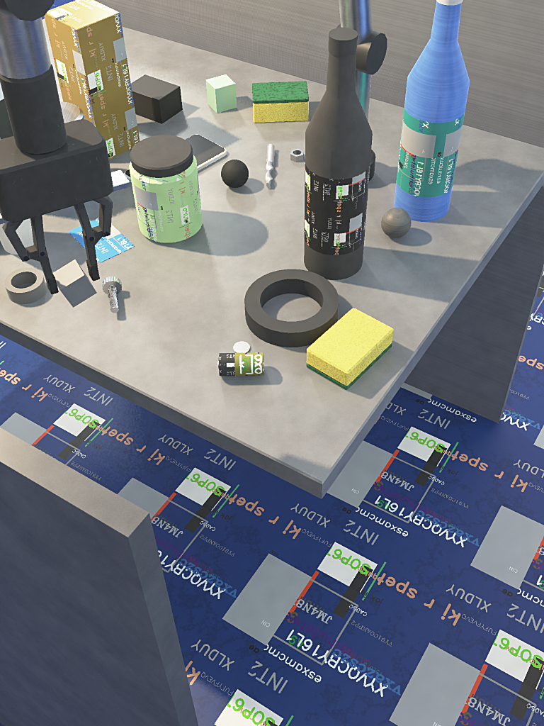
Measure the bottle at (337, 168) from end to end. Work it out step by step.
Real size ≈ 30.4 cm
Opposite edges: (336, 279), (340, 28)
Apparent size = √((340 - 336)² + (279 - 28)²) = 251 px
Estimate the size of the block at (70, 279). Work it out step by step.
Real size ≈ 3.7 cm
Opposite edges: (63, 267), (84, 300)
Apparent size = √((84 - 63)² + (300 - 267)²) = 39 px
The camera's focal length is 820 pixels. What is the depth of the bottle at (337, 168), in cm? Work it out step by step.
Distance from the camera = focal length × real size / apparent size = 820 × 30.4 / 251 = 99.3 cm
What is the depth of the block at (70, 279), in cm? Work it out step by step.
Distance from the camera = focal length × real size / apparent size = 820 × 3.7 / 39 = 77.8 cm
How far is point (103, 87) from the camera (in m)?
1.160
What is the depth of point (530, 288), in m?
1.511
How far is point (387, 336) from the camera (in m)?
0.929
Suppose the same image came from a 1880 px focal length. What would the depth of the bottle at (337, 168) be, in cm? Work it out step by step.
Distance from the camera = focal length × real size / apparent size = 1880 × 30.4 / 251 = 227.7 cm
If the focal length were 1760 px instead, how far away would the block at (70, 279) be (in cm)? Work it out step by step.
Distance from the camera = focal length × real size / apparent size = 1760 × 3.7 / 39 = 167.0 cm
